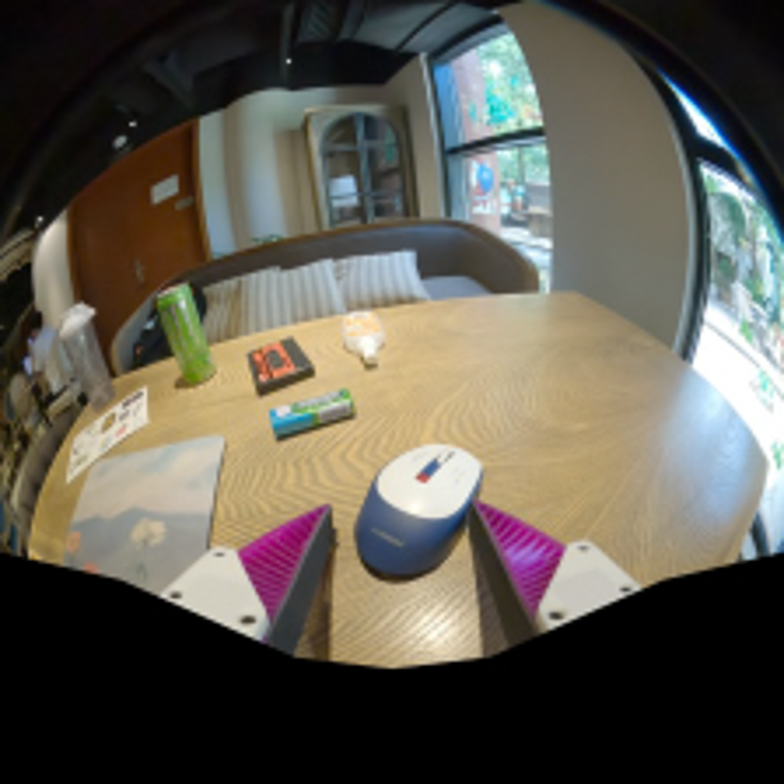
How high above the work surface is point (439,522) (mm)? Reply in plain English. It's 36 millimetres up.
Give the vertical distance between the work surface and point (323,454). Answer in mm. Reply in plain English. It's 0 millimetres up.
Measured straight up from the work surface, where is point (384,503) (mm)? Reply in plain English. Its height is 40 millimetres.
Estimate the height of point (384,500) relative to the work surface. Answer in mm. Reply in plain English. Its height is 40 millimetres.
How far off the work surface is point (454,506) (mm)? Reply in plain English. It's 36 millimetres up.
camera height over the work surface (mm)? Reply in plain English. It's 191 millimetres up.
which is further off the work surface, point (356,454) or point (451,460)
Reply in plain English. It's point (451,460).
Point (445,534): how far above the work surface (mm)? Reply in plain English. It's 29 millimetres up.
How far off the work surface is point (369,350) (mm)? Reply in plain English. It's 18 millimetres up.
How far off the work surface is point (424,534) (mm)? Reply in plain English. It's 34 millimetres up.
